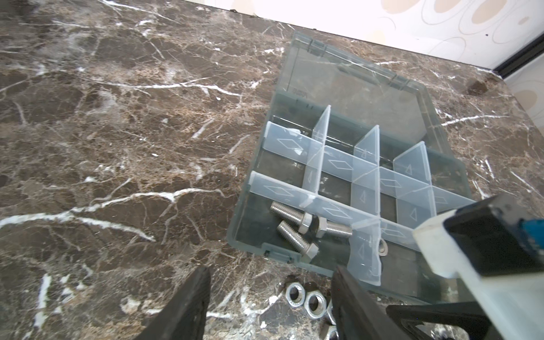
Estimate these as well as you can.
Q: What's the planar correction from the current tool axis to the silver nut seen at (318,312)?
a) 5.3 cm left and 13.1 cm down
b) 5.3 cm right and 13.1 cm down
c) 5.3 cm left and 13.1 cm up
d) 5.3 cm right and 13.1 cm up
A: b
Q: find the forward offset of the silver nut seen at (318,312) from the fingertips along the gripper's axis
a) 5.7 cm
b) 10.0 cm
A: a
